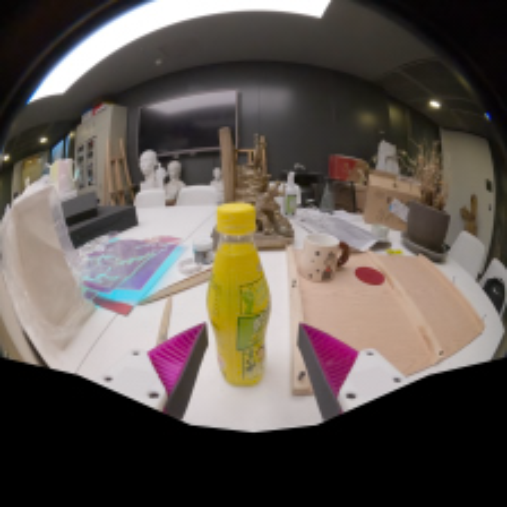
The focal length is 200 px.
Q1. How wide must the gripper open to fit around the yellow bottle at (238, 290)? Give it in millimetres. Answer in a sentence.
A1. A grasp on the yellow bottle at (238, 290) requires a jaw opening of about 51 mm.

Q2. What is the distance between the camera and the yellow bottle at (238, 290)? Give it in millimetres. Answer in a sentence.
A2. The distance from the camera to the yellow bottle at (238, 290) is 157 mm.

